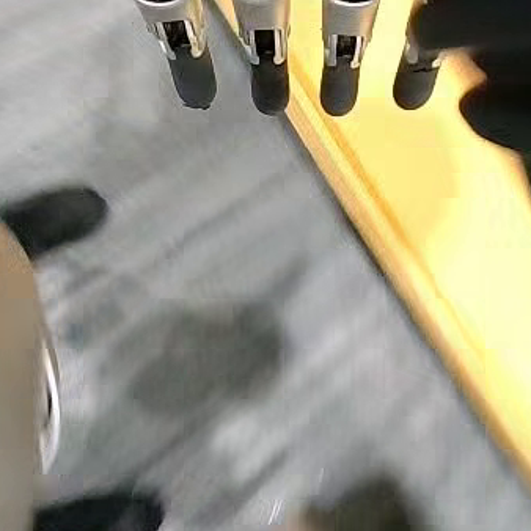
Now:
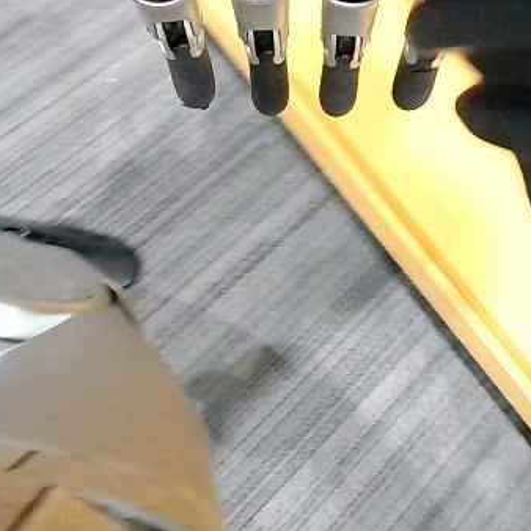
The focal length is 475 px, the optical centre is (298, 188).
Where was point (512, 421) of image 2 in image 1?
[445, 379]
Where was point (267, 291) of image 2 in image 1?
[232, 249]
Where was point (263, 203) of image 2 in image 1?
[234, 166]
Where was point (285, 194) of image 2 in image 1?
[256, 158]
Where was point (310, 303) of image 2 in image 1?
[272, 264]
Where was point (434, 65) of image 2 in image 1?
on the gripper
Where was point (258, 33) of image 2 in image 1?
on the gripper
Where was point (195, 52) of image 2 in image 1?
on the gripper
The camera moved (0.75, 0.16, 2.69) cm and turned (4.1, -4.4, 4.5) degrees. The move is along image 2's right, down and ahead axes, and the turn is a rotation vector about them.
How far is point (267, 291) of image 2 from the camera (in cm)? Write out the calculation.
Match in image 1: (232, 249)
Lens distortion: small
Corrected for the turn = (232, 249) rotated by (-4.1, 4.4, -4.5) degrees = (275, 287)
Disparity in x = 275 - 267 = 8 px, too small to triangulate
Estimated depth: about 55.9 cm
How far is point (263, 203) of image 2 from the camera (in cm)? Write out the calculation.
Match in image 1: (234, 166)
Lens distortion: small
Corrected for the turn = (234, 166) rotated by (-4.1, 4.4, -4.5) degrees = (271, 204)
Disparity in x = 271 - 263 = 8 px, too small to triangulate
Estimated depth: about 57.0 cm
